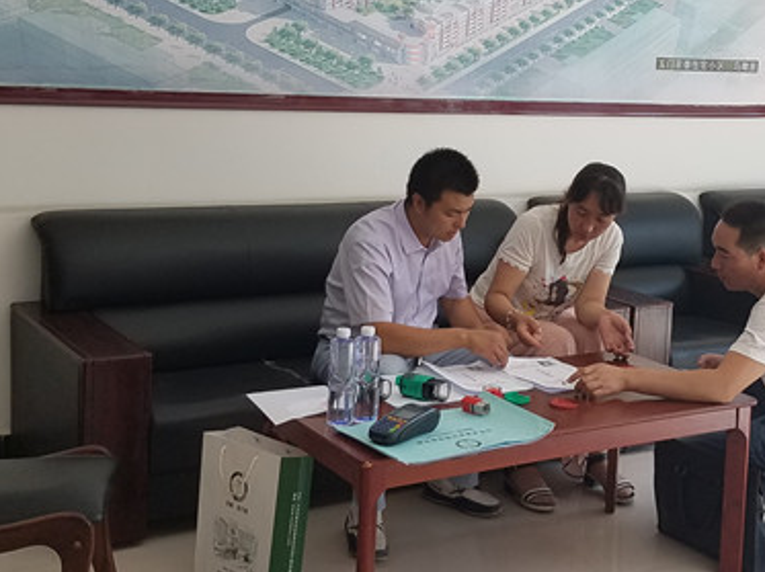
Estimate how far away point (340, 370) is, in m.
2.939
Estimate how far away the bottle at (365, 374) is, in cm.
302.7
